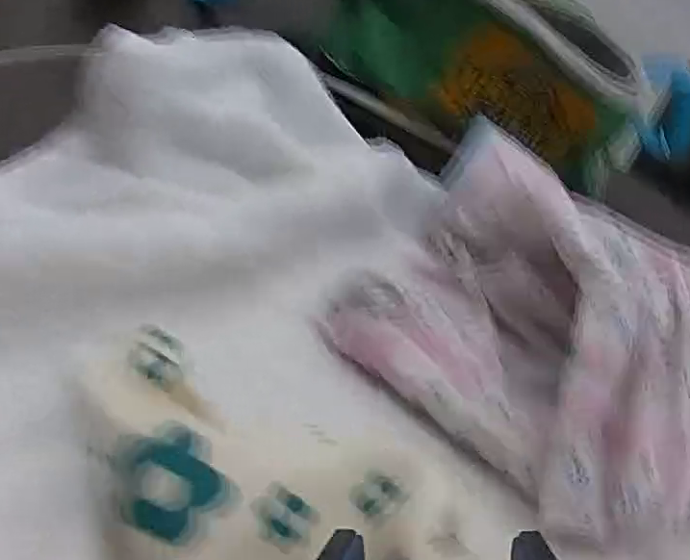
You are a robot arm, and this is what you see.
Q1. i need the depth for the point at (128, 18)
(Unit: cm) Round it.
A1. 53

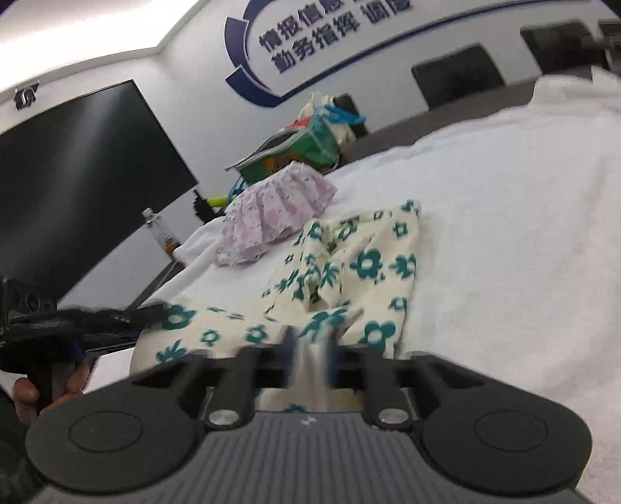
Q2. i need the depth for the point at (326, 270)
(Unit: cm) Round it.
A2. 26

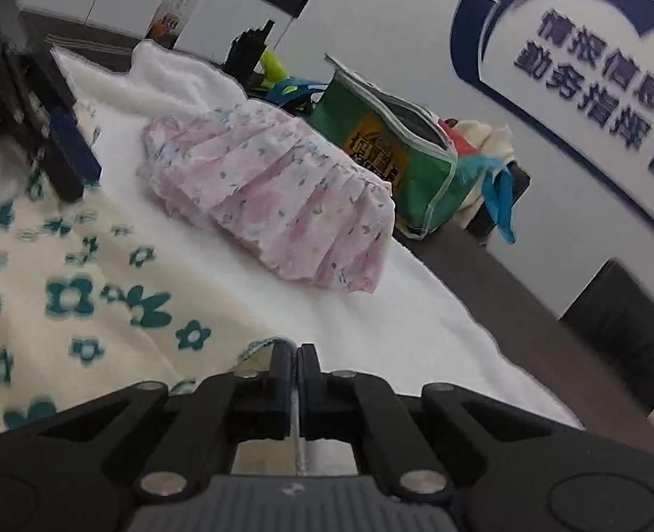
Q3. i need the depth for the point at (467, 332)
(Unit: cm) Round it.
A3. 45

